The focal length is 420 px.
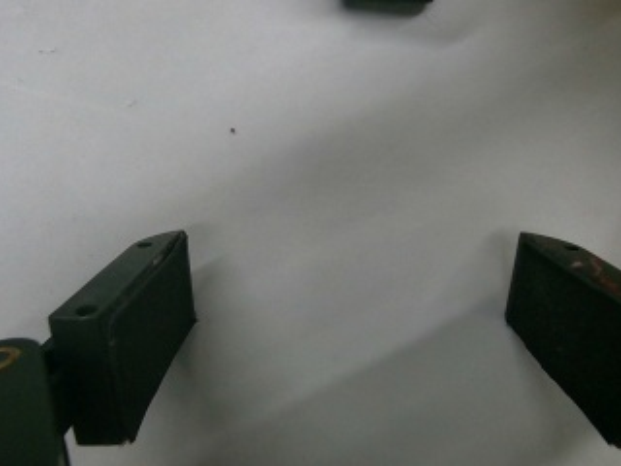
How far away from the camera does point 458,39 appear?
127mm

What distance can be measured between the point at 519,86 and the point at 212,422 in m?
0.12

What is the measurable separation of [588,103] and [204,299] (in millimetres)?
120

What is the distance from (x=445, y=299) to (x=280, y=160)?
56mm

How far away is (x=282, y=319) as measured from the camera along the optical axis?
0.10 m

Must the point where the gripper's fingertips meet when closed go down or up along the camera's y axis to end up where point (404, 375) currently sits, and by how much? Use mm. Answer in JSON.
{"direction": "down", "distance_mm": 25}

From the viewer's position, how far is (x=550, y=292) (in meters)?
0.08

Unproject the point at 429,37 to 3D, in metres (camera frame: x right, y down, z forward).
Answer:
(0.036, -0.059, 0.127)

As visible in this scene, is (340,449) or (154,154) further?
(154,154)

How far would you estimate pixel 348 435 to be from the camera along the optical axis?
9.3cm

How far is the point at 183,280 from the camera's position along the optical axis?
0.09 metres

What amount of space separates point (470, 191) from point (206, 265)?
0.07 m

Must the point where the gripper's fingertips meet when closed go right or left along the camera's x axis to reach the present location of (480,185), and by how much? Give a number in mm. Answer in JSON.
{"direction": "right", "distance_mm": 36}

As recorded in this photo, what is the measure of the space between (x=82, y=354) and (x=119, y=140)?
7.3cm

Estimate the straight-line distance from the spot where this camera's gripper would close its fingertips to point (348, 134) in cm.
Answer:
3.5

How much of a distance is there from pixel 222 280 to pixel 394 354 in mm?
45

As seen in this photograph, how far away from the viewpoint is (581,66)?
12.4cm

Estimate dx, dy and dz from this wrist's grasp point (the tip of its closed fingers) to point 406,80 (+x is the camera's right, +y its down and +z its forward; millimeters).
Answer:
(18, -52, 9)

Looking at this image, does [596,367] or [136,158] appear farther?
[136,158]

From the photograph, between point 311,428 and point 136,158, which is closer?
point 311,428

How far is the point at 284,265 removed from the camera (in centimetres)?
10.5

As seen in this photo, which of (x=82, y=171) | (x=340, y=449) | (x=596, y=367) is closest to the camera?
(x=596, y=367)

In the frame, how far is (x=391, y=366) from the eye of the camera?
0.10 meters

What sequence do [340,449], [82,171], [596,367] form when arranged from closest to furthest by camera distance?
[596,367]
[340,449]
[82,171]

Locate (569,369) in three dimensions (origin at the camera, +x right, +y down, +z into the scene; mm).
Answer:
(46, 24, 74)

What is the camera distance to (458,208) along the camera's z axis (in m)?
0.11

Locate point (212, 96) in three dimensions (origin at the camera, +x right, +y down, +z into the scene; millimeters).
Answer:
(-28, -39, 120)
